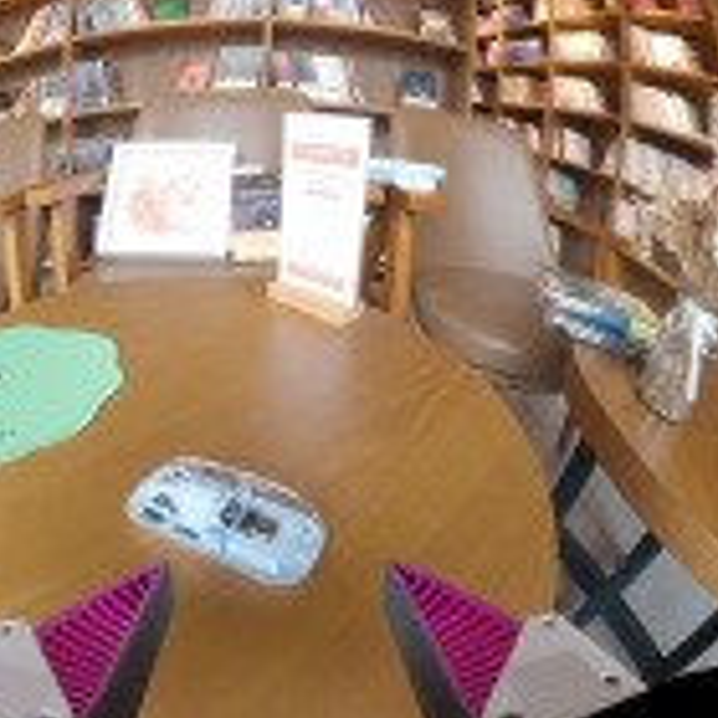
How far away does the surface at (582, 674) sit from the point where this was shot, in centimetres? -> roughly 7.2 centimetres
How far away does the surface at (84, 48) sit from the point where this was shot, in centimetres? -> roughly 140.0 centimetres
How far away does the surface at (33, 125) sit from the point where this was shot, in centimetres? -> roughly 83.4 centimetres
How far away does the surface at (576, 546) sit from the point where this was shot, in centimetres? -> roughly 81.2 centimetres
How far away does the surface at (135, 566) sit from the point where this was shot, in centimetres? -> roughly 20.1 centimetres
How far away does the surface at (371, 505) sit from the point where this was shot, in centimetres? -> roughly 27.3 centimetres
